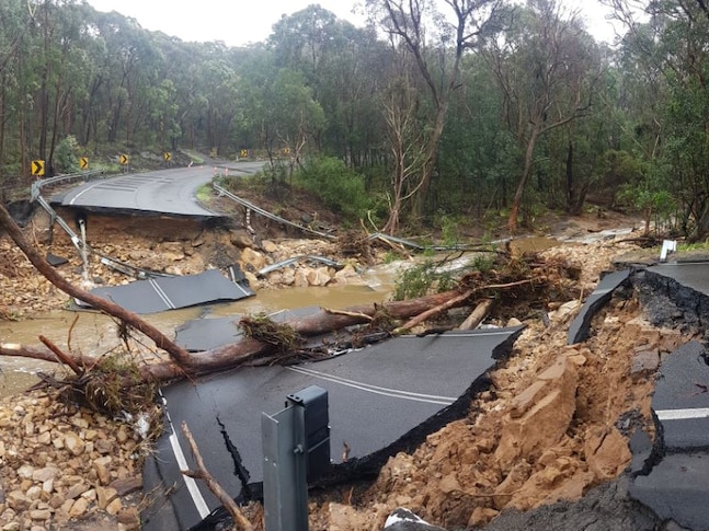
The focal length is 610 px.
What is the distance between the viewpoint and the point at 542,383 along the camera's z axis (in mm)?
5123

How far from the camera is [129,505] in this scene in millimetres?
5727

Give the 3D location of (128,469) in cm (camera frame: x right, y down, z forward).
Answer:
(-233, 210, 627)

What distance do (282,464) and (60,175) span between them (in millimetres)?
24985

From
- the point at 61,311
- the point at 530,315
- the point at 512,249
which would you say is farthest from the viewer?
the point at 61,311

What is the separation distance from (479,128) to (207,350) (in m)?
24.0

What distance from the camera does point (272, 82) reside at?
29861mm

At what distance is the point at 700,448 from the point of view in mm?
3484

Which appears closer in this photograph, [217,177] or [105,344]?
[105,344]

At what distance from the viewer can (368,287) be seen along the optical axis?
17.4 m

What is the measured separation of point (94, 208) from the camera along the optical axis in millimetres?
19240

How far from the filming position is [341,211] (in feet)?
90.3

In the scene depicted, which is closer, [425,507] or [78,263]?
[425,507]

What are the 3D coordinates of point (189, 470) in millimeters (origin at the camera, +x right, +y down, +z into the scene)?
(-1538, 1904, 5665)

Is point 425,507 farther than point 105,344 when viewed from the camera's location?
No

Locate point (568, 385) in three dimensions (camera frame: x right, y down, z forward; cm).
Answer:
(174, 98, 503)

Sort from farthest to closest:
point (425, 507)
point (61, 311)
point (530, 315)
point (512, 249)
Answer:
point (61, 311)
point (512, 249)
point (530, 315)
point (425, 507)

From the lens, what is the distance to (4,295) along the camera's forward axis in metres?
15.2

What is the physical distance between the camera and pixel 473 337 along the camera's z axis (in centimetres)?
803

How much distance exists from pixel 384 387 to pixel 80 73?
28.0 meters

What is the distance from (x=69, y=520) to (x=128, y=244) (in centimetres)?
1456

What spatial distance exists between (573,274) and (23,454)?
9113 millimetres

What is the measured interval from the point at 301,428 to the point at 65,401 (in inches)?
203
